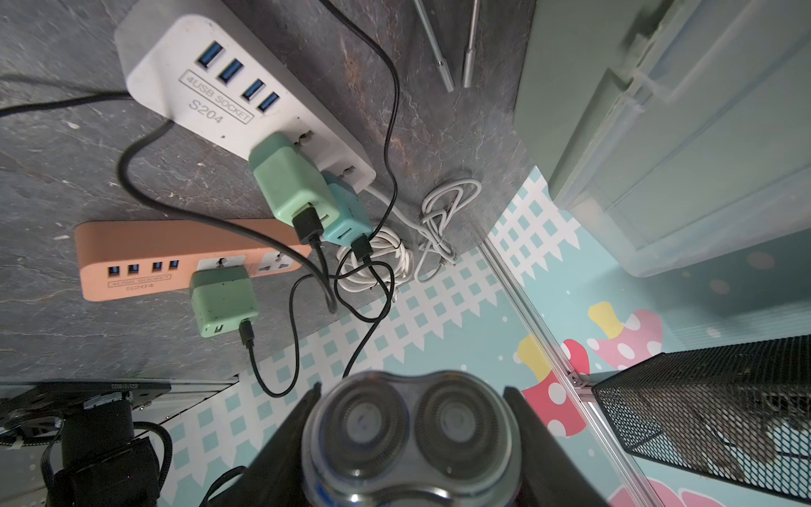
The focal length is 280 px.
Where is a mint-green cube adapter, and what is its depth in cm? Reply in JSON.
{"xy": [224, 300], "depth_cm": 23.1}
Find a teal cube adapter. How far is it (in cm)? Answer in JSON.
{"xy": [353, 224], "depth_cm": 20.3}
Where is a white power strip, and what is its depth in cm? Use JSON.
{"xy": [204, 74], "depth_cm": 12.5}
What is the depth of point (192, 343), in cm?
39.9
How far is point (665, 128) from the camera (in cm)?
17.0
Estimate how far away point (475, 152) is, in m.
0.367
